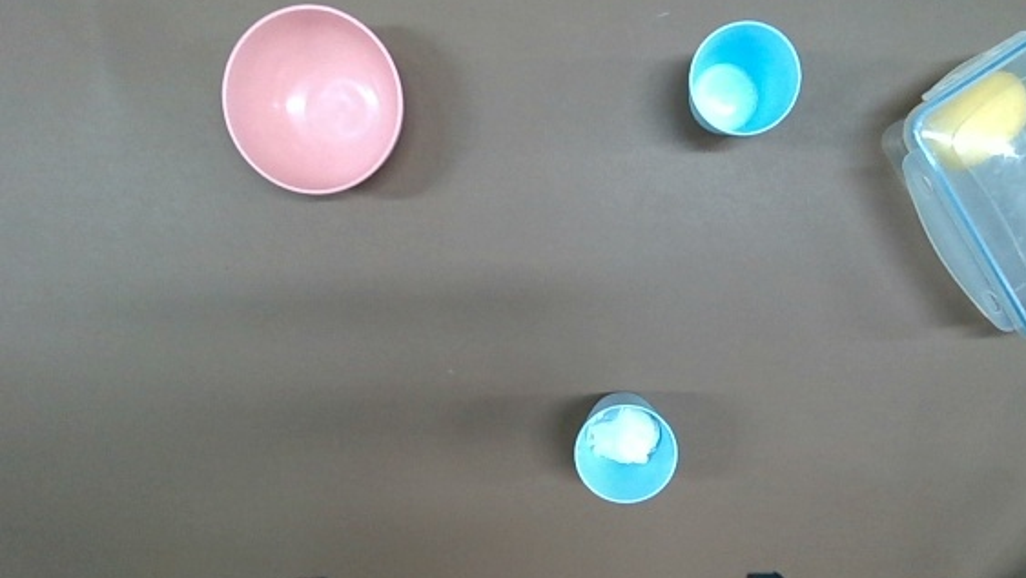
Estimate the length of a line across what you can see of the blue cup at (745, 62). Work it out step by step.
Actual size ≈ 8.7 cm
Endpoints: (745, 20), (745, 135)
Apparent size = 135 - 20 = 115 px
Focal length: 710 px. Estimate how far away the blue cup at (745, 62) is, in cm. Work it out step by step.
Distance = focal length · actual size / apparent size = 710 · 8.7 / 115 = 53.7 cm
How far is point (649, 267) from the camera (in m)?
0.586
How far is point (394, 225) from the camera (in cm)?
58.4
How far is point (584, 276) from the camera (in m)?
0.588
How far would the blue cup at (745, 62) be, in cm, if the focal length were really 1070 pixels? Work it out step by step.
Distance = focal length · actual size / apparent size = 1070 · 8.7 / 115 = 80.9 cm
